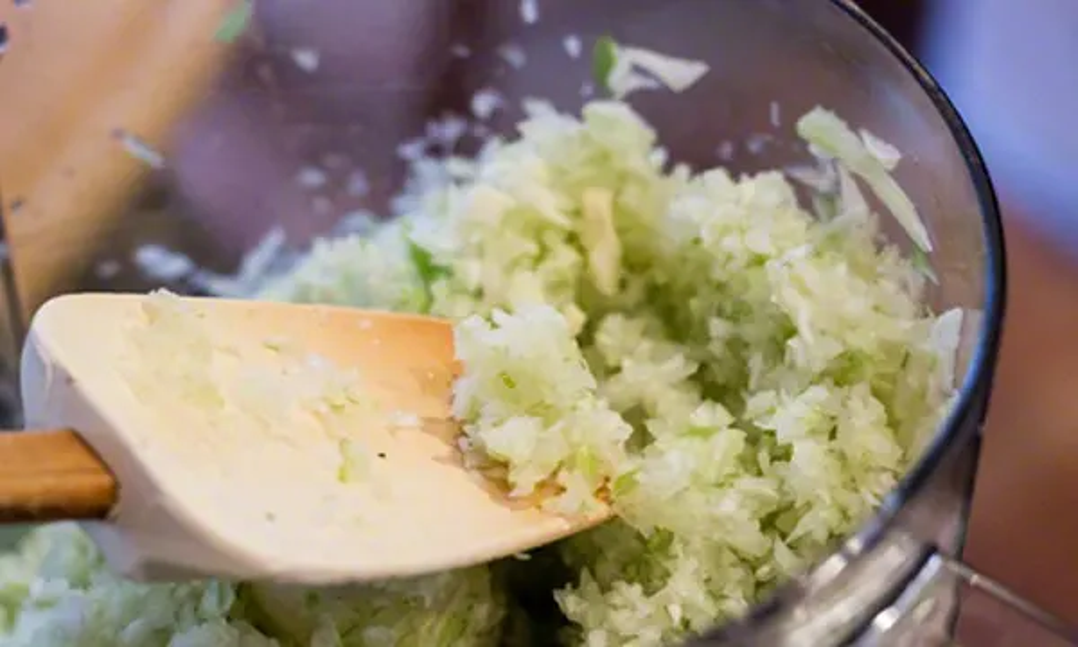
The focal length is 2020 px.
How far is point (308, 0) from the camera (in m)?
0.328
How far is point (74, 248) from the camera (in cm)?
33.0
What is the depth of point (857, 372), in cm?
27.0
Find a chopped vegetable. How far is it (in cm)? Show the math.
Position in the image: (865, 168)
Endpoints: (811, 112), (931, 250)
Span in the image = √((931 - 811)² + (250 - 112)²) = 183 px
Real span ≈ 2.6 cm
Depth = focal length × real span / span in the image = 2020 × 2.6 / 183 = 28.7 cm
